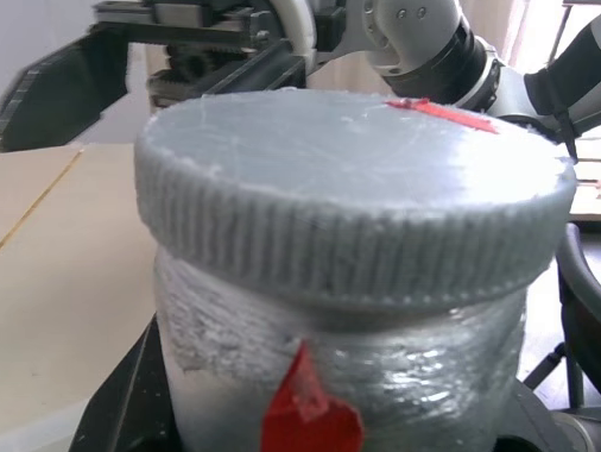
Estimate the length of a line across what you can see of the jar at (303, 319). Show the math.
Real span ≈ 4.6 cm
Endpoints: (157, 315), (522, 326)
Apparent span = sqrt((522 - 157)^2 + (326 - 315)^2) = 365 px
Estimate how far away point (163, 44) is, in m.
0.15
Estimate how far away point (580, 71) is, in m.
0.29
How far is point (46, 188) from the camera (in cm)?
49.0
